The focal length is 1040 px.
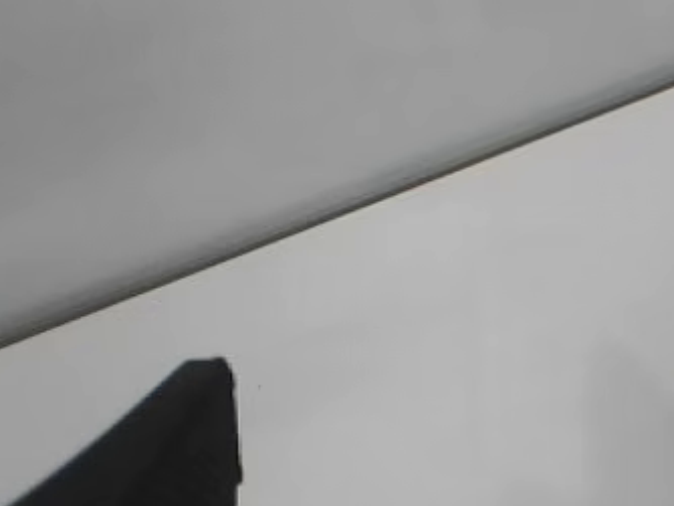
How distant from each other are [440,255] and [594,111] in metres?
0.087

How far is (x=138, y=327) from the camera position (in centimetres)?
33.8

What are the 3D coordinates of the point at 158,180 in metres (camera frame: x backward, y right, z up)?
(-0.326, -0.053, 0.022)

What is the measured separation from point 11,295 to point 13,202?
0.157 ft

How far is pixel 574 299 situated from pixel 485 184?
51 mm

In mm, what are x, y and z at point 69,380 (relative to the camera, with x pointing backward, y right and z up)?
(-332, -79, -38)

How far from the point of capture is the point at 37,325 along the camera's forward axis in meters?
0.365

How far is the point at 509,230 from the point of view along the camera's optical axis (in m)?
0.344

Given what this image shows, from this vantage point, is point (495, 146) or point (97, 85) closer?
point (97, 85)

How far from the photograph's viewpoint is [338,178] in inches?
14.08

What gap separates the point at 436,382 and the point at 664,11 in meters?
0.151

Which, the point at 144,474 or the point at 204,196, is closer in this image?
the point at 144,474

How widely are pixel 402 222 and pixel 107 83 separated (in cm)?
11.0

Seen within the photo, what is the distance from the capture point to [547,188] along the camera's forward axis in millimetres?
351

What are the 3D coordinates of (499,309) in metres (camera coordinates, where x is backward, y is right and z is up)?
(-0.331, 0.052, -0.018)

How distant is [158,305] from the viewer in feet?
1.118

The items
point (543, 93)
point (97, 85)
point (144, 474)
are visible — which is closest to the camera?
point (144, 474)

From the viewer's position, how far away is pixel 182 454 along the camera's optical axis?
0.341ft

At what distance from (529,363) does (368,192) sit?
0.087 meters

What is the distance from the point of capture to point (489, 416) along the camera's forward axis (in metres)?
0.316

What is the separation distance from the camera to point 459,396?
32.0 centimetres

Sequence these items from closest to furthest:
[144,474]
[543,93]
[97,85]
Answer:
[144,474], [97,85], [543,93]
